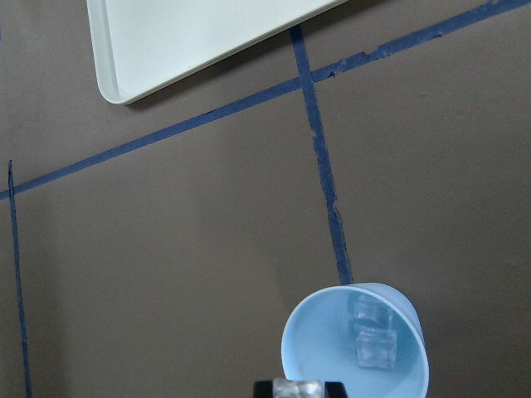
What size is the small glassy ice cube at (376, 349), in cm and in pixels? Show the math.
True span ≈ 2.6 cm
Edges: (356, 349), (396, 349)
Apparent span = 396 − 356 = 40 px
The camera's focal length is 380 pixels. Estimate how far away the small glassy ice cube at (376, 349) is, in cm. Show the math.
Distance = focal length × true span / apparent span = 380 × 2.6 / 40 = 24.7 cm
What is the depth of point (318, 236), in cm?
29.7
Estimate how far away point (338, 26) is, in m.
0.30
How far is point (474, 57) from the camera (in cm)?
25.5
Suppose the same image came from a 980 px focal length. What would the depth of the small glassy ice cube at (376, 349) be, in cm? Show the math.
Distance = focal length × true span / apparent span = 980 × 2.6 / 40 = 63.7 cm
